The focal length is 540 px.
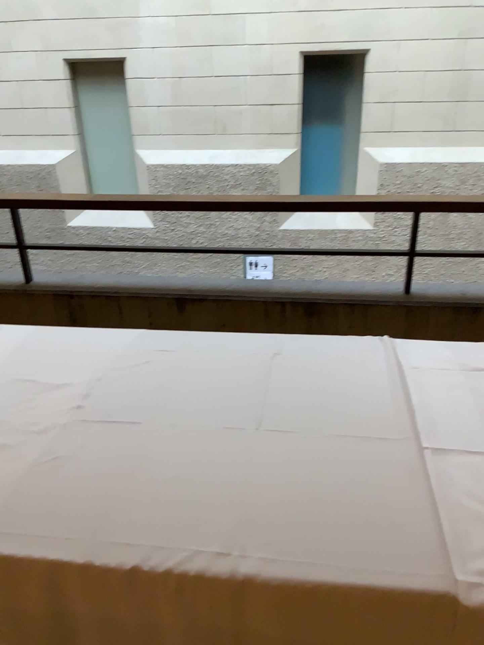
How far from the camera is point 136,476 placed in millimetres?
1091

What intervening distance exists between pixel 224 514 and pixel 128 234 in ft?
5.96

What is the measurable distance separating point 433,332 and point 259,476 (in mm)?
1509

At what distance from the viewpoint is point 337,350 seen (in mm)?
1514

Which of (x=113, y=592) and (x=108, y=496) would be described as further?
(x=108, y=496)

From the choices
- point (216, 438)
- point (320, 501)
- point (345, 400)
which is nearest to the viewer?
point (320, 501)

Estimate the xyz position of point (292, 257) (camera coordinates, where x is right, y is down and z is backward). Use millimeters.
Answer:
(240, -272, -2496)

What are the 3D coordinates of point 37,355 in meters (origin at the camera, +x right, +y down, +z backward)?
(-0.58, 0.11, -1.54)

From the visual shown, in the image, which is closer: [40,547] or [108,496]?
[40,547]

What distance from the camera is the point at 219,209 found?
8.05 ft

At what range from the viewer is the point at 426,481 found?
41.8 inches

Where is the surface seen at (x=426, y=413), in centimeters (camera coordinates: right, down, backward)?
(43, 23, -125)

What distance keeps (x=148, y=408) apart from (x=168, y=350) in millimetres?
288

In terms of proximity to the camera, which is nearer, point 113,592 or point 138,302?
point 113,592

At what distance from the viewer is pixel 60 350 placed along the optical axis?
5.15 feet

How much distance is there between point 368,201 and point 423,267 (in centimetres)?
40

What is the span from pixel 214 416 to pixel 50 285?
5.44 feet

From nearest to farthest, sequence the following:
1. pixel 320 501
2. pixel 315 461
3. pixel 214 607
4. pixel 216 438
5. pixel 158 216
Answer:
pixel 214 607, pixel 320 501, pixel 315 461, pixel 216 438, pixel 158 216

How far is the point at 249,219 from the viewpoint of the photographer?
2479mm

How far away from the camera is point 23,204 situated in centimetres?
256

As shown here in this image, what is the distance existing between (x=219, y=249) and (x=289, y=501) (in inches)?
65.2

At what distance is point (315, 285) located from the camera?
2.51 meters

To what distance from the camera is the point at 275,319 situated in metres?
2.41
